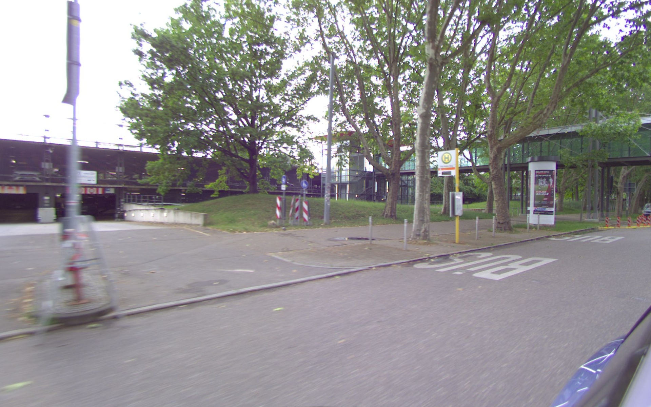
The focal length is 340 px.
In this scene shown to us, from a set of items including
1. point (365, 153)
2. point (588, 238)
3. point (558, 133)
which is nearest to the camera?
point (588, 238)

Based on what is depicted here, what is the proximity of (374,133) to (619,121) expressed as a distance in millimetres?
18538

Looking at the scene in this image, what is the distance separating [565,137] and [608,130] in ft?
17.2

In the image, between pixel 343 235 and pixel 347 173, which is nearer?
pixel 343 235

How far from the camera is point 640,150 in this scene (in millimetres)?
26315

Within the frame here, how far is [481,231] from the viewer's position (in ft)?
52.7

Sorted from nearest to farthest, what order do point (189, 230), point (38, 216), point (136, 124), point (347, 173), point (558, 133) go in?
point (189, 230), point (136, 124), point (38, 216), point (558, 133), point (347, 173)

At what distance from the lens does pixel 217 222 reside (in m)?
15.8

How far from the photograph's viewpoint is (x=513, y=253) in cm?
1005

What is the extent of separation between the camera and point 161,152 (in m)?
20.7

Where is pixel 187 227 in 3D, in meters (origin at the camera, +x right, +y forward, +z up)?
(-5.75, 14.43, -1.13)

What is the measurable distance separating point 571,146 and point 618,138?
4594 millimetres

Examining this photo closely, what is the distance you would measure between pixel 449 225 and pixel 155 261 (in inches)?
622

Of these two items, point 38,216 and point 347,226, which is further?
point 38,216

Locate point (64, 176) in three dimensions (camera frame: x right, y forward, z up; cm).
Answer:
(-2122, 2786, 188)

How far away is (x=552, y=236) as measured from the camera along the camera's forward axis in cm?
1560

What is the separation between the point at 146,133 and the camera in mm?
20215

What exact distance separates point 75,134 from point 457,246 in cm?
1056

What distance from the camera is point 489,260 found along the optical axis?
8.83 metres

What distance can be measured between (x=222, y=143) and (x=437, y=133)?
18105mm

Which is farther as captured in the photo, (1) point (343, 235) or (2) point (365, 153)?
(2) point (365, 153)

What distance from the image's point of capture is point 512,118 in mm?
29150

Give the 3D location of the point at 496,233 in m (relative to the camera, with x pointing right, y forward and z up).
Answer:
(7.68, 14.76, -1.44)
